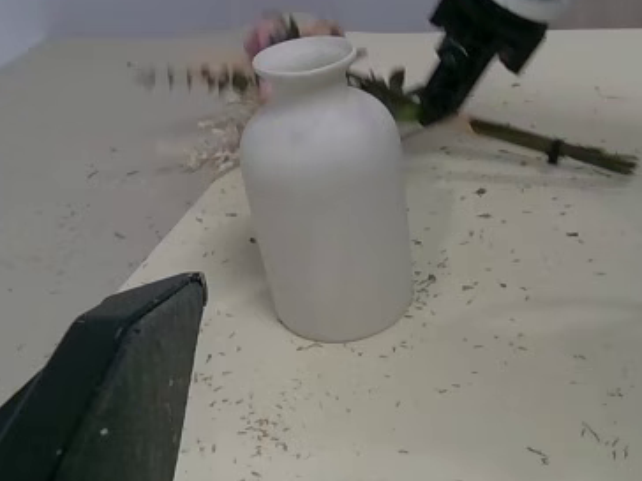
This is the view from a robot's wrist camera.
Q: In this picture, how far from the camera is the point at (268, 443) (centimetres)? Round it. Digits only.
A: 30
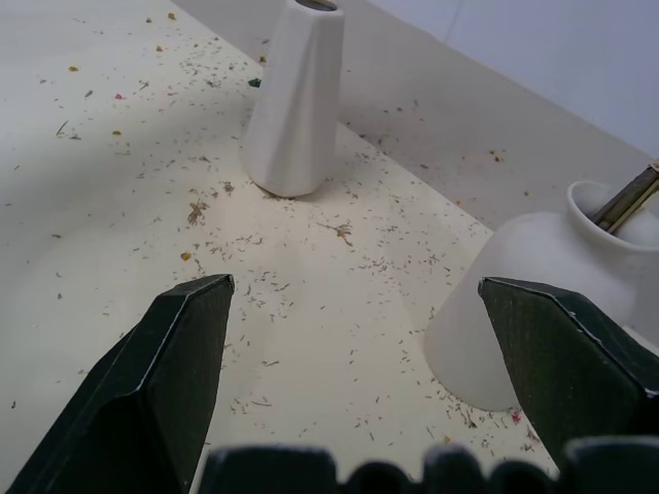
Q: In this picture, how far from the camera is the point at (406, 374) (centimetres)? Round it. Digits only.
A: 26
